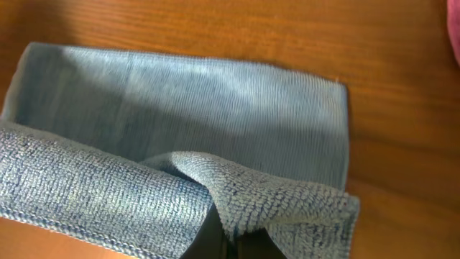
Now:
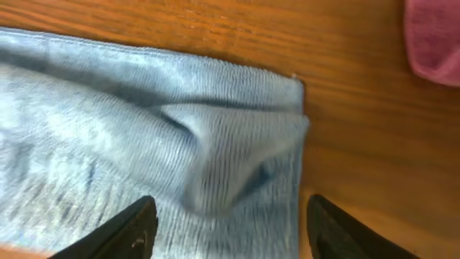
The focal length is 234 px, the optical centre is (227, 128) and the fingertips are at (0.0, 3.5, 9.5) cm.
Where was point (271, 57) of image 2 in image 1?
[316, 63]
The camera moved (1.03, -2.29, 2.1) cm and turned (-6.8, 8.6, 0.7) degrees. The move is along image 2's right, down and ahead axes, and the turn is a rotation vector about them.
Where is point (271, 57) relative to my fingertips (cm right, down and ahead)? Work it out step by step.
Match in image 1: (316, 63)
Lens distortion: small
Without the rotation = (316, 63) rotated by (6.8, -8.6, -0.7) degrees = (279, 35)
Disparity in y = 35 - 57 = -22 px
Pixels from centre = 35 - 128 = -93 px
Depth = (focal length * move down - pixels from centre * move ahead) / disparity = (234 * (-2.29) - (-93) * 2.1) / (-22) = (-535.86 - (-195.3)) / (-22) = -340.56 / (-22) = 15.5 cm
Right of the camera = (x - centre x) * depth / focal length = (271 - 227) * 15.5 / 234 = 2.9 cm
Down from the camera = (y - centre y) * depth / focal length = (57 - 128) * 15.5 / 234 = -4.7 cm
Offset = (right, down, depth) - fingertips = (2.9, -4.7, 15.5) - (0.0, 3.5, 9.5) = (2.9, -8.2, 6.0) cm
Between the fingers? no
